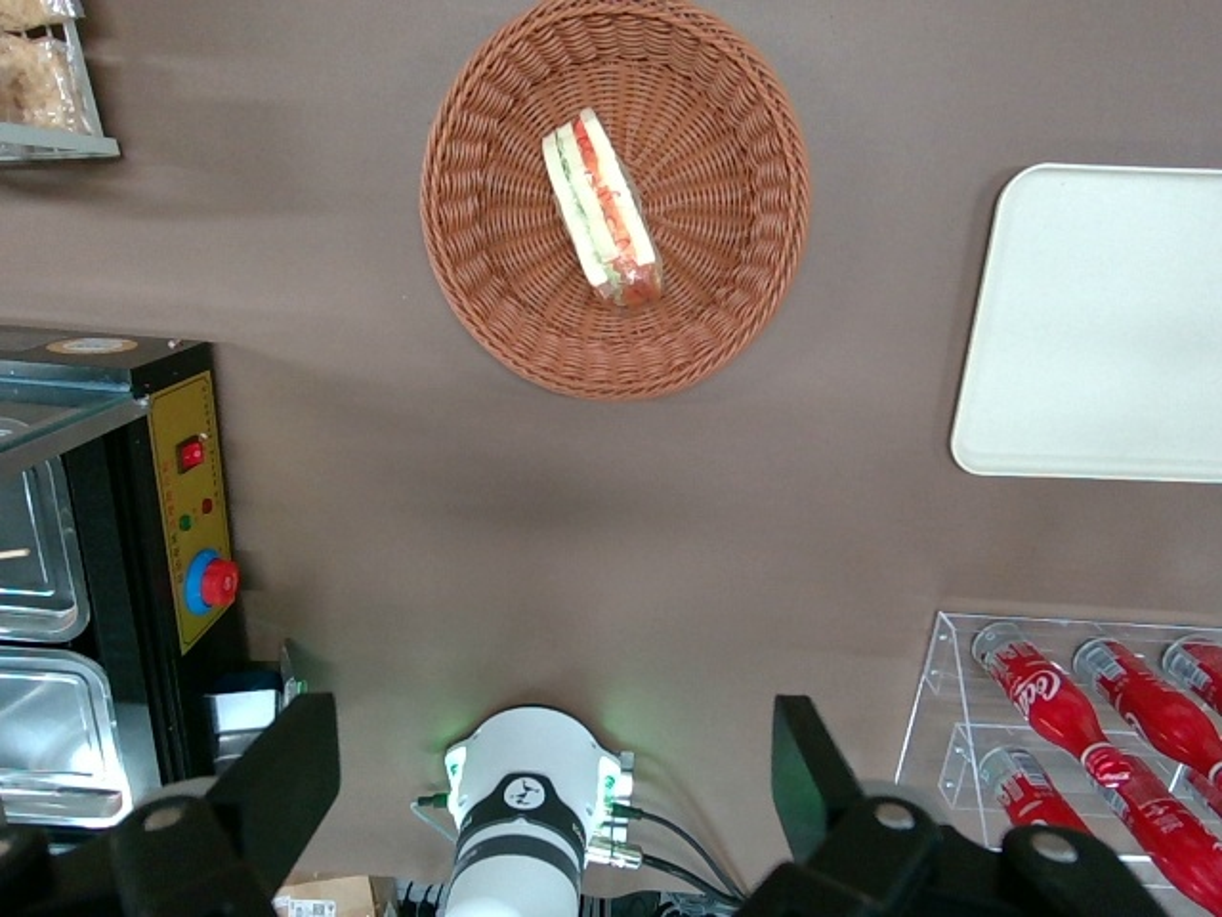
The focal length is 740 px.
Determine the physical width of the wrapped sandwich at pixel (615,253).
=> 50 mm.
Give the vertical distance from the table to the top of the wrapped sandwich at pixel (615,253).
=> 133 mm.
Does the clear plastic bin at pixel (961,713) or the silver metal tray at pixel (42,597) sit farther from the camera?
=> The clear plastic bin.
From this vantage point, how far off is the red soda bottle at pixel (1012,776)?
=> 659 mm.
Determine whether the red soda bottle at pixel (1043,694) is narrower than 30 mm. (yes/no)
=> No.
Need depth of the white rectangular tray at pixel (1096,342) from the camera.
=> 641 mm.
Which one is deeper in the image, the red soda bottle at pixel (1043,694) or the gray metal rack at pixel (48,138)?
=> The red soda bottle.
